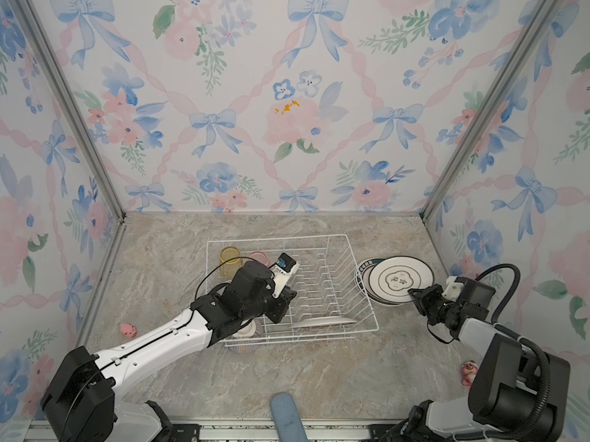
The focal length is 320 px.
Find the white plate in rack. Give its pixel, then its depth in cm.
(320, 320), 82.1 cm
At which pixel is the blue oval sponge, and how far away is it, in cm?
(286, 418), 76.3 cm
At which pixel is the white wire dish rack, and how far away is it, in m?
(334, 298), 0.980 m
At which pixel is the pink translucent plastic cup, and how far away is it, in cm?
(258, 256), 96.8 cm
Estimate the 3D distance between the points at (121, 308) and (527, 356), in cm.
95.7
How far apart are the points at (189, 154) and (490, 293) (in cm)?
91.9
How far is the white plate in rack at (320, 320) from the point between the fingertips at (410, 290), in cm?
31.0
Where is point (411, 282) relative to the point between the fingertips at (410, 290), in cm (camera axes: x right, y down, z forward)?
1.0, -2.3, 1.4
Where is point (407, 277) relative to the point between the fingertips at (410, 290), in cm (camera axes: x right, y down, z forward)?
0.5, -3.6, 3.1
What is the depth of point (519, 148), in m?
0.831
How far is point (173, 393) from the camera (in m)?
0.827
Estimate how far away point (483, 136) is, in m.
0.966
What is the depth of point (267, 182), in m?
1.157
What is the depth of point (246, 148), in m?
1.056
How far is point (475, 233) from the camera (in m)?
1.002
